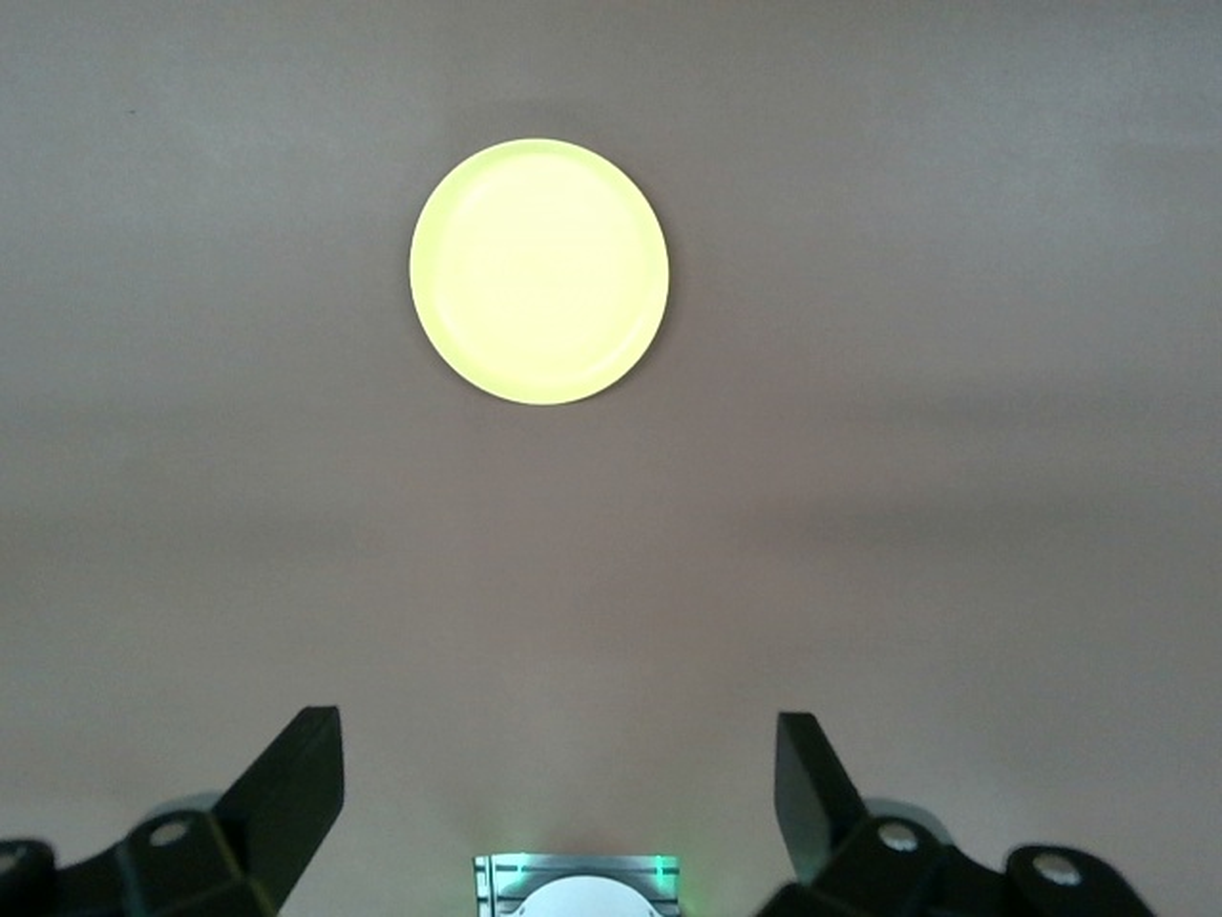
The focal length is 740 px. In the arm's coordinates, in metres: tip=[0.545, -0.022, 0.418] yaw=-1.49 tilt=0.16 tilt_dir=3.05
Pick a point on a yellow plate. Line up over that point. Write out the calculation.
Yellow plate: pixel (541, 276)
Going straight down, the gripper lands at: (610, 393)
Gap right in the image ≈ -0.049 m
Gap up in the image ≈ 0.088 m
Image right, in the arm's axes = (cos(yaw), sin(yaw)) = (cos(-1.49), sin(-1.49)) = (0.081, -0.997)
Image up, in the arm's axes = (-sin(yaw), cos(yaw)) = (0.997, 0.081)
Move = gap right × image right + gap up × image up = -0.049 × (0.081, -0.997) + 0.088 × (0.997, 0.081) = (0.084, 0.056) m
New position = tip + move = (0.545, -0.022) + (0.084, 0.056) = (0.629, 0.034) m
Length of the move = √(0.084² + 0.056²) = 0.101 m
Lined up to begin with (within 0.02 m)? 0.101 ≥ 0.02, so no
